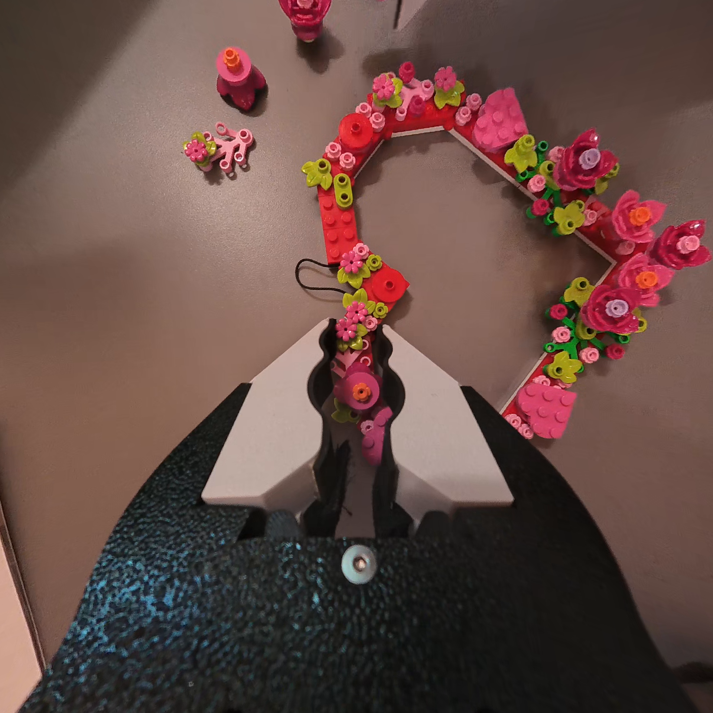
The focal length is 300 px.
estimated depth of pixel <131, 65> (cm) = 15.0
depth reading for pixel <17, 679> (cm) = 14.5
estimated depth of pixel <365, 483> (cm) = 15.5
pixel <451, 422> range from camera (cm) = 8.2
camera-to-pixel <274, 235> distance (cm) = 15.3
